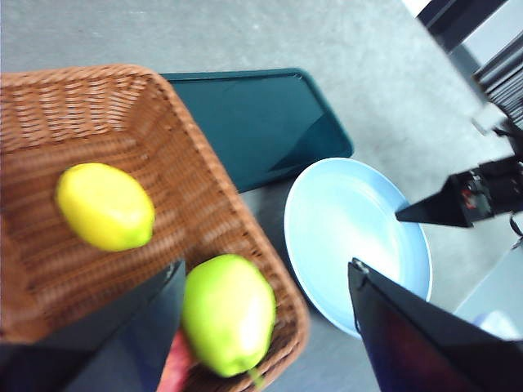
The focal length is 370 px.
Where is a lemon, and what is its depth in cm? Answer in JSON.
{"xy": [104, 205], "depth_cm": 27.1}
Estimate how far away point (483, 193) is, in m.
0.41
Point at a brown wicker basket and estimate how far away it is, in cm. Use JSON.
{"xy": [97, 106], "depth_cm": 34.2}
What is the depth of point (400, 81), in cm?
73.9
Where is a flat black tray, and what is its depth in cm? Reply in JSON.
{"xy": [245, 122], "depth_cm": 46.3}
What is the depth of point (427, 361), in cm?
8.2
